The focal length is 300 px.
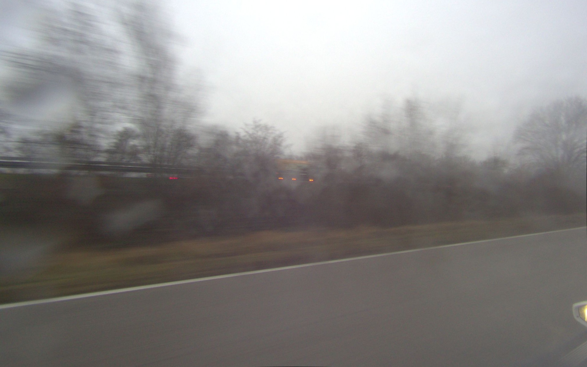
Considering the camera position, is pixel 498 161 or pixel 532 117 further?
pixel 532 117

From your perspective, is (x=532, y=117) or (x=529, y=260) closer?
(x=529, y=260)

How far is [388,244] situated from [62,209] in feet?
27.0

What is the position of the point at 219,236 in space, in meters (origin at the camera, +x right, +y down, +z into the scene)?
(-2.33, 1.48, 9.14)

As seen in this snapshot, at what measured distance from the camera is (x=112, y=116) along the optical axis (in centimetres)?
916

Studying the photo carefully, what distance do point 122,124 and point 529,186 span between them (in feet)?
87.0

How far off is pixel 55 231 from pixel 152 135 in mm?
4383

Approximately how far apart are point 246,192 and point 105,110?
16.8 feet

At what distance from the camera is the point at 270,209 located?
1128cm

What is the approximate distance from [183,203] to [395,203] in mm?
9704

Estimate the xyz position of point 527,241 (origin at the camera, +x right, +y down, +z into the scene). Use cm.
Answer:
(669, 155, 870)

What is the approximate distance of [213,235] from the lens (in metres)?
9.16

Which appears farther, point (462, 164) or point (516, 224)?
point (462, 164)

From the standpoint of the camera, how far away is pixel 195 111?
12.4 meters

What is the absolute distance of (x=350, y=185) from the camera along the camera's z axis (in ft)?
48.4

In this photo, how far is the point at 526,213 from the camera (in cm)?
1767

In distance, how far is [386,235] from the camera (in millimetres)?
9321

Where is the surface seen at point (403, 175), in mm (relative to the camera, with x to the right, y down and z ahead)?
(5523, -498, 15479)

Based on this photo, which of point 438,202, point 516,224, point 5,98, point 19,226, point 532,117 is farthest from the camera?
point 532,117

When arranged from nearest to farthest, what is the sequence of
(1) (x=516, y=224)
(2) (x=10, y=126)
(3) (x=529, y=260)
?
1. (3) (x=529, y=260)
2. (2) (x=10, y=126)
3. (1) (x=516, y=224)

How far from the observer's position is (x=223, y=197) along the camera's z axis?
11085 mm

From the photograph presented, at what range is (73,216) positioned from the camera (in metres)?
7.62

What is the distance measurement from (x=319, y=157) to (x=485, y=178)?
12.2m
